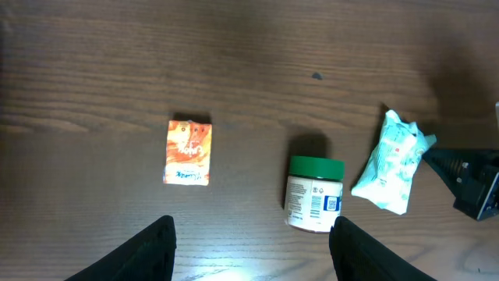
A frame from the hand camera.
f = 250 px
1. Operator check: the white pack @ (385, 182) left or right of TCP?
[A] right
[B] left
[A]
2. Is the orange packet @ (189, 133) further left than the gripper is?
[A] Yes
[B] No
[A]
3. How far ahead along the tool axis is the white pack @ (385, 182) from the TCP?
[A] 16.9 inches
[B] 8.3 inches
[B]
4. Do we move right or left to line up with the jar @ (314, 188)?
[A] left
[B] right
[B]
5. How far forward is the jar @ (314, 188), measured from the fingertips along where the gripper points?
[A] 4.0 inches
[B] 6.3 inches
[C] 2.6 inches
[B]
6. Forward distance along the tool axis, fingertips to the orange packet @ (189, 133)?
[A] 7.9 inches
[B] 13.8 inches
[C] 24.0 inches
[A]
